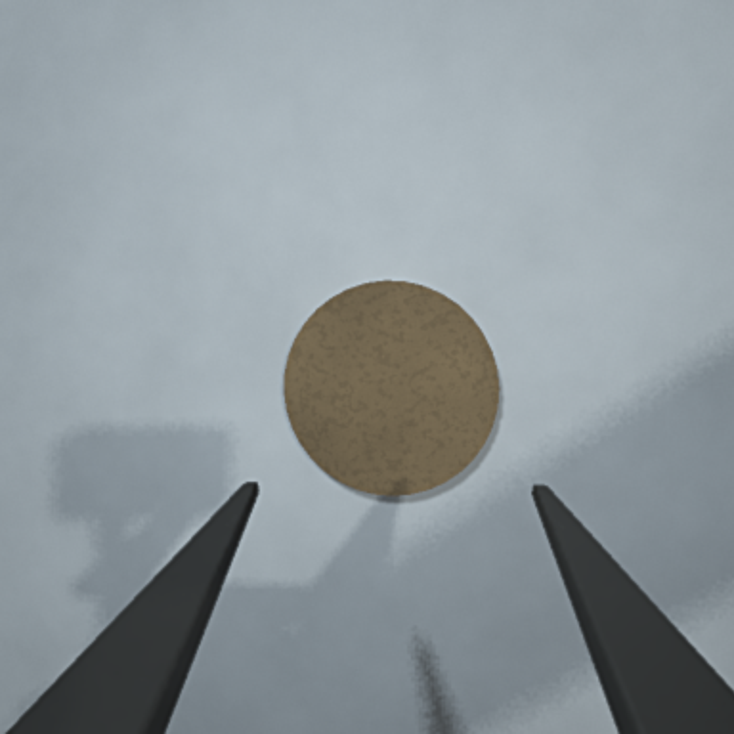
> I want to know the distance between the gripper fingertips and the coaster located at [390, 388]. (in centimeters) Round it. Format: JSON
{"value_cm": 7}
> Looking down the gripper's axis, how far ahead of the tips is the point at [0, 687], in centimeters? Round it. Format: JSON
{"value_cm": 3}
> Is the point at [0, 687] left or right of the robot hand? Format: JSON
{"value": "left"}
